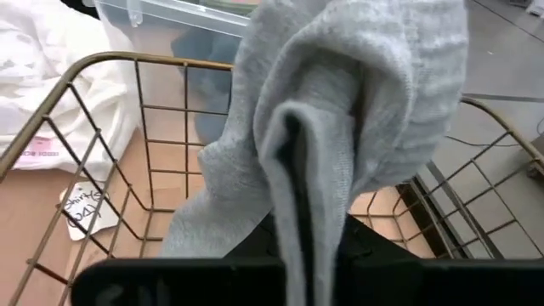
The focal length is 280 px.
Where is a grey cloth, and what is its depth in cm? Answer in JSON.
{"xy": [350, 64], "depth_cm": 7.6}
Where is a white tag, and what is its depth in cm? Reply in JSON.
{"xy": [82, 202], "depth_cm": 22.0}
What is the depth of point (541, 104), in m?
2.50
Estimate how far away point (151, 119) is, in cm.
29.7
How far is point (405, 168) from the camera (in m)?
0.09
